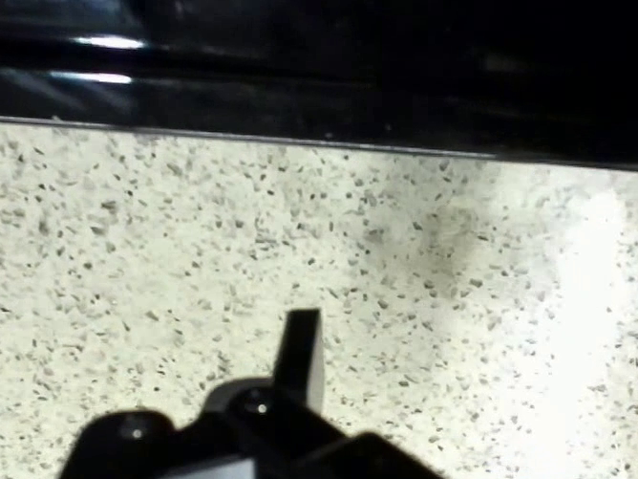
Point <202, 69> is 1.9 inches above the counter.
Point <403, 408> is 0.0 inches above the counter.
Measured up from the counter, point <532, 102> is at 1.9 inches.
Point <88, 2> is 1.9 inches above the counter.
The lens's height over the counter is 10.0 inches.
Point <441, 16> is 1.8 inches above the counter.
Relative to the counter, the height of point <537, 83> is 1.8 inches.
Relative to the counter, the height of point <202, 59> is 1.9 inches.
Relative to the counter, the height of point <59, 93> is 2.2 inches.
